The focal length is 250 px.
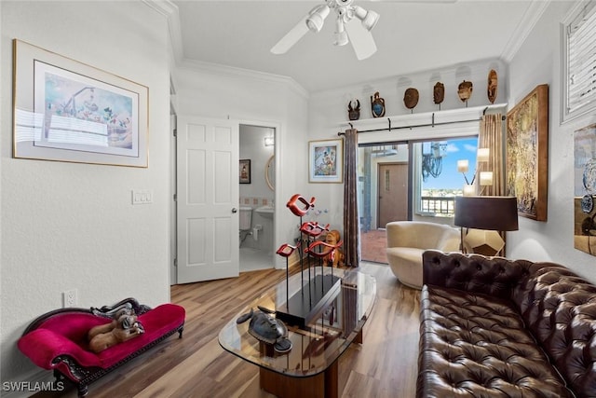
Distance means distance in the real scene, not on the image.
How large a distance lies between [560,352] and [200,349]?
218 cm

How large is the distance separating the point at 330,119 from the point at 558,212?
316 cm

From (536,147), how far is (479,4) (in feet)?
4.45

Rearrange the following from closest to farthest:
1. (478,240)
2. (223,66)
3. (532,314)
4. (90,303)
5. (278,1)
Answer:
(532,314)
(90,303)
(278,1)
(478,240)
(223,66)

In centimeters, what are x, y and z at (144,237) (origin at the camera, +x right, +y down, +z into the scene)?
(-133, 33, 222)

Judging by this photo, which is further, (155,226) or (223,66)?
(223,66)

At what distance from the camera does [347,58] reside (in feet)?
10.6

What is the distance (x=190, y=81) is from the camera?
333 cm

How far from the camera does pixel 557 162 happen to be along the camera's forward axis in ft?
6.22

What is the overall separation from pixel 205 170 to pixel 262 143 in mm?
1867

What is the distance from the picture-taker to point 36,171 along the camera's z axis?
160cm

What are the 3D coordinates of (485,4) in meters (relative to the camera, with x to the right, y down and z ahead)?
(1.66, -1.72, 2.25)

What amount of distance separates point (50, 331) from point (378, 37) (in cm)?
369

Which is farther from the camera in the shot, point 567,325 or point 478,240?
point 478,240

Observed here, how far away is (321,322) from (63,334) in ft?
5.44

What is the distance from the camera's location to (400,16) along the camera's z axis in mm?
2414

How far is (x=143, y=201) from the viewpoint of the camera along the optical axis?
221 centimetres

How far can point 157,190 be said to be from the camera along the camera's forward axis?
2322mm

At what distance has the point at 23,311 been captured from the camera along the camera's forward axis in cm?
157

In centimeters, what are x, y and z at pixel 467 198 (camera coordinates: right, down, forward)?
(146, -1, 221)

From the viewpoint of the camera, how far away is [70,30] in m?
1.74

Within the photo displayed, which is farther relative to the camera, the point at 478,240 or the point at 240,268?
the point at 240,268

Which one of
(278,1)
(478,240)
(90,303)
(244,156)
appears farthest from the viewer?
(244,156)
